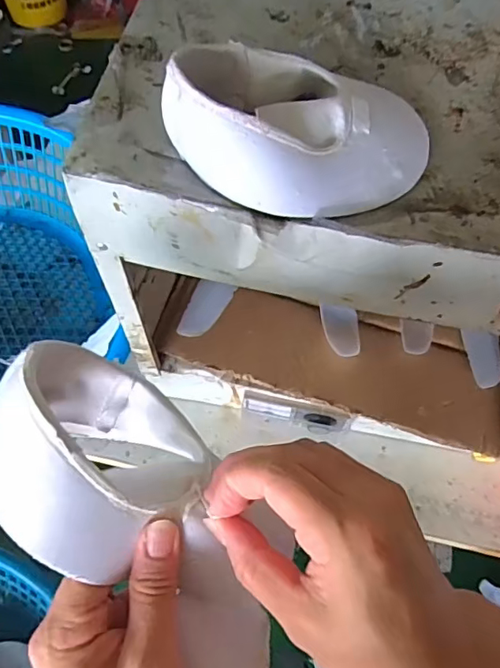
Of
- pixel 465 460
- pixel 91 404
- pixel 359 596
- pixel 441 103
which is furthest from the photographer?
pixel 465 460

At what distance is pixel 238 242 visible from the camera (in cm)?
32.7

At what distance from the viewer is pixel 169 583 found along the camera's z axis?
23.9 centimetres

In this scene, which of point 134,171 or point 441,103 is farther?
point 441,103

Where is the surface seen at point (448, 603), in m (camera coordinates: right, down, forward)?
(0.083, 0.113, 0.221)

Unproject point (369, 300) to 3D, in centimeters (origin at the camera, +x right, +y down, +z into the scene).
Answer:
(8.0, -2.2, 35.1)

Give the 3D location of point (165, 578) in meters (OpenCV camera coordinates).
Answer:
(-0.038, 0.110, 0.238)

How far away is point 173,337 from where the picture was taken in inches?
22.86

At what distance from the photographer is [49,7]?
189.4 centimetres

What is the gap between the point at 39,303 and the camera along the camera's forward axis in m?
0.692

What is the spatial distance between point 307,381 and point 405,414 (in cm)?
11.0

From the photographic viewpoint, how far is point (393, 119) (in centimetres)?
33.6

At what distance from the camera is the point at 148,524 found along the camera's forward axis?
240mm

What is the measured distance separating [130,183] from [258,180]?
0.246 ft

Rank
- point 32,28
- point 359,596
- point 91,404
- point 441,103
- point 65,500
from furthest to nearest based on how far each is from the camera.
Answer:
point 32,28
point 441,103
point 91,404
point 65,500
point 359,596

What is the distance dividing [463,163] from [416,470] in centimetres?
39.1

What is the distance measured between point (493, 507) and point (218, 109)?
54.8 cm

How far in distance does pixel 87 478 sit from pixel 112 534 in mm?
29

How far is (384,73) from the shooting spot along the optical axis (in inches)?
15.18

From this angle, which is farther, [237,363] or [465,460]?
[465,460]

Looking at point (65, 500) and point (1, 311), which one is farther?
point (1, 311)

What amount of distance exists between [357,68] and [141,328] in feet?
0.925

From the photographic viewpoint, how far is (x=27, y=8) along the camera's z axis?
188.3cm
